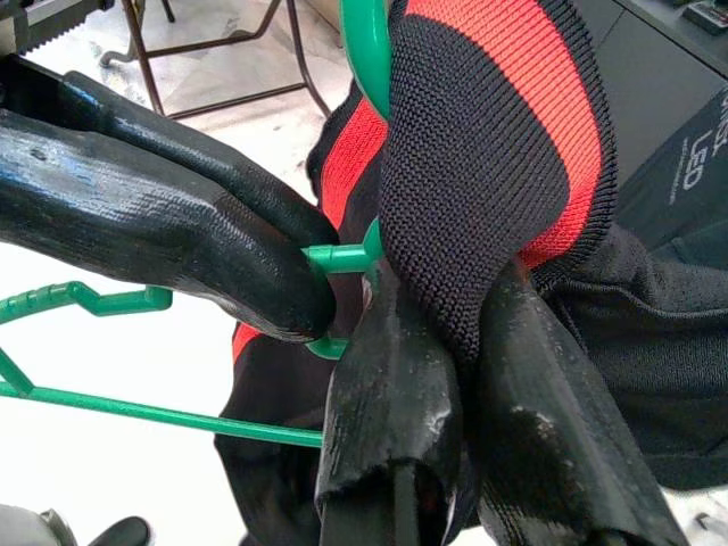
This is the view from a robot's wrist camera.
Question: what is the distance from camera to the surface at (167, 213) minus the distance to the surface at (420, 257)
(Unit: centimeters) Format: JSON
Answer: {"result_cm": 2}

Question: Which is farther away in this picture, the surface at (439, 342) or the surface at (288, 271)? Format: JSON
Answer: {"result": "surface at (288, 271)"}

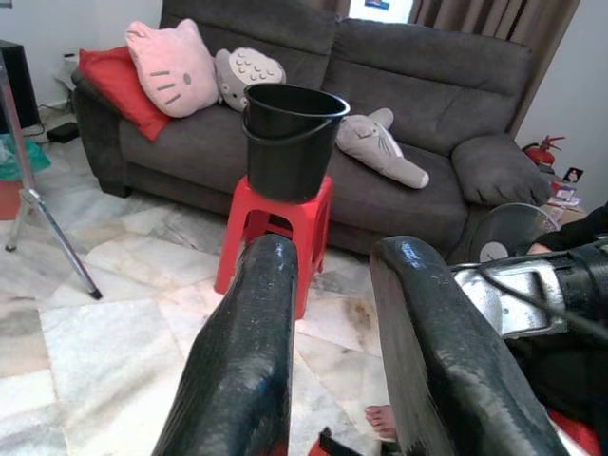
Question: Which is farther away in this picture, the surface at (250, 313) or the surface at (203, 103)? Format: JSON
Answer: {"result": "surface at (203, 103)"}

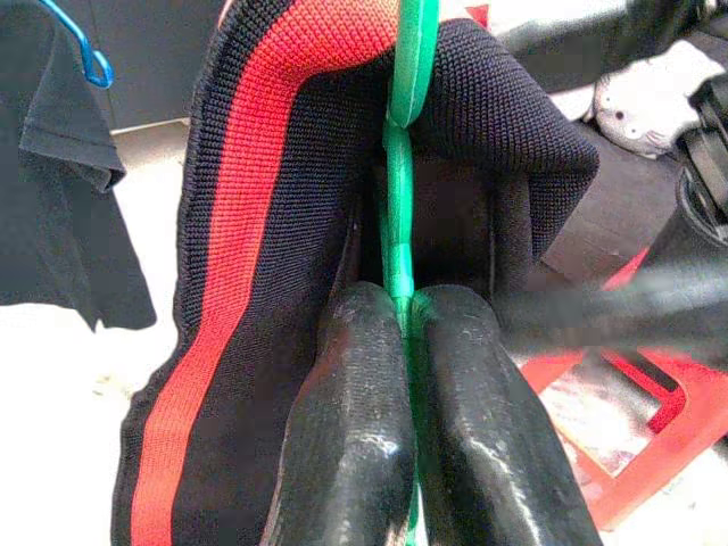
Question: Which is farther away in this picture, the surface at (152, 505) or the garment at (273, 171)? Format: JSON
Answer: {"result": "surface at (152, 505)"}

